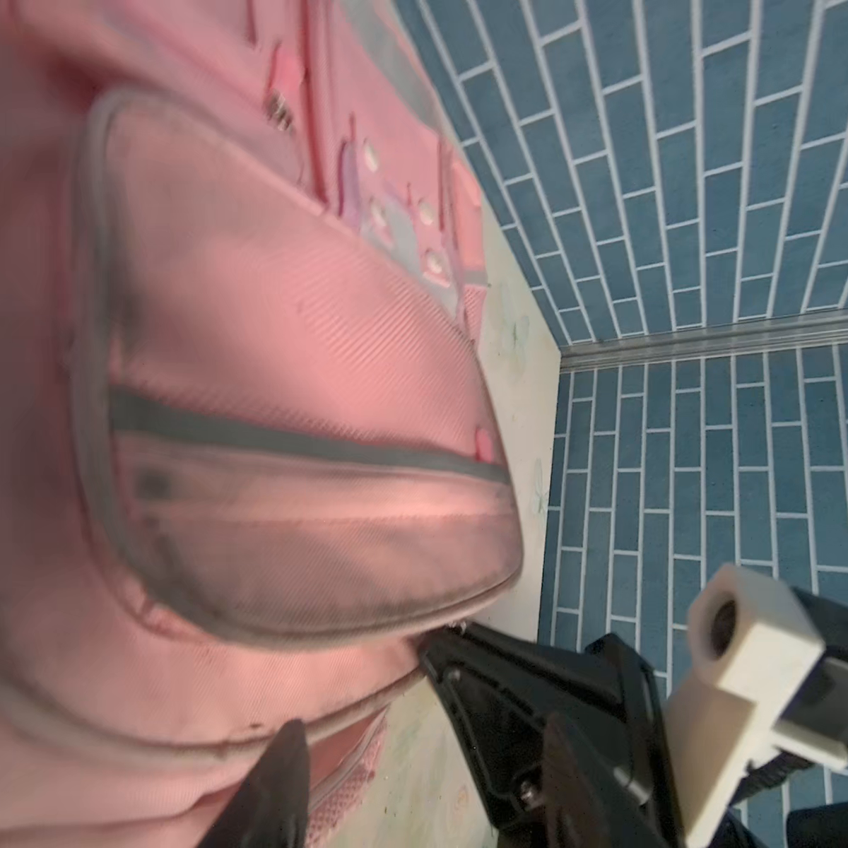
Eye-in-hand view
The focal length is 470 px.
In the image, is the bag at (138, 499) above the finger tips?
yes

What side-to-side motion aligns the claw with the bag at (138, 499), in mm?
left 61 millimeters

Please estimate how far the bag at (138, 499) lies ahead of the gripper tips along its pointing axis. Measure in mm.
~28 millimeters

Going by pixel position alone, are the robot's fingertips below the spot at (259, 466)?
yes

